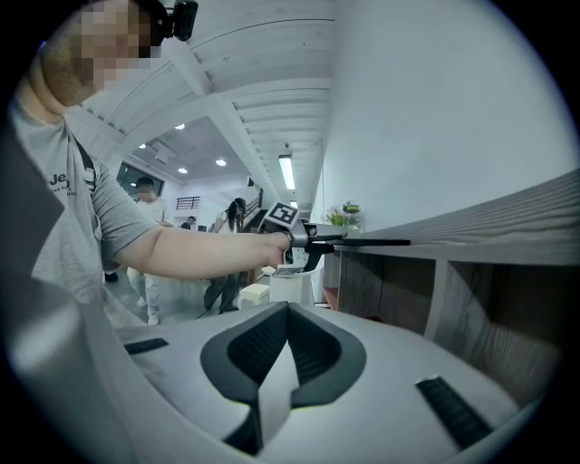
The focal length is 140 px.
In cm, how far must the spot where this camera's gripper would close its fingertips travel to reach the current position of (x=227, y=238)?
19.4

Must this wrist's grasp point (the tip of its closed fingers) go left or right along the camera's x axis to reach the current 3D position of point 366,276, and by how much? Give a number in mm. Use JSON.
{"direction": "right", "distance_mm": 225}

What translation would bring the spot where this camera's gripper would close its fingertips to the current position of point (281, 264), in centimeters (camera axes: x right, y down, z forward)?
(-1.1, 1.6, 16.2)

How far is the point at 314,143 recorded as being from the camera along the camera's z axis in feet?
6.24

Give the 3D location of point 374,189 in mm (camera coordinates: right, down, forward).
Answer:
(298, -142, 430)

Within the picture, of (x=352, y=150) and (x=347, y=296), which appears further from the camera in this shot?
(x=352, y=150)

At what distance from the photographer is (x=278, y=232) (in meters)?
0.28

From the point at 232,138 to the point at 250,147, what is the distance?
0.38 metres

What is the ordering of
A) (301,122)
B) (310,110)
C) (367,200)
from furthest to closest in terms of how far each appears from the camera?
(301,122), (310,110), (367,200)

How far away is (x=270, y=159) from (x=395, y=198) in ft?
8.20

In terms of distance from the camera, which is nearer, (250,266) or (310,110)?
(250,266)

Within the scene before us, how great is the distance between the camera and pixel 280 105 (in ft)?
4.19

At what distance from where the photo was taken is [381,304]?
32.6cm

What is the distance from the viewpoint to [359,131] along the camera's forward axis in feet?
1.70

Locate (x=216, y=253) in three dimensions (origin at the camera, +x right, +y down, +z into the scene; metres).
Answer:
(-0.140, 0.044, 0.238)

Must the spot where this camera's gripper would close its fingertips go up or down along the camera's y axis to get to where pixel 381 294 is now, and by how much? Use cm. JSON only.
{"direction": "down", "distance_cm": 13.8}

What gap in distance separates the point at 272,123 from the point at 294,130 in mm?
321

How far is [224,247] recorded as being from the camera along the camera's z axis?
0.24m

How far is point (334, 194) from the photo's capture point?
108.1cm

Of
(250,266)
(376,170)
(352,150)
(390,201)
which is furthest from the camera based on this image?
(352,150)

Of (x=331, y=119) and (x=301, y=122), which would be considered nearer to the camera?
(x=331, y=119)

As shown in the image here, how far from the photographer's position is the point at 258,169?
92.34 inches

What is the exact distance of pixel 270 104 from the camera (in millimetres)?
1261

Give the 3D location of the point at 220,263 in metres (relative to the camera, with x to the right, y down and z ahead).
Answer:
(-0.133, 0.064, 0.240)

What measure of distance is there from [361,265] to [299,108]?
5.966 feet

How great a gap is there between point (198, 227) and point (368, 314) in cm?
331.8

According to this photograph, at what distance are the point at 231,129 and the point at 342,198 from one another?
1581mm
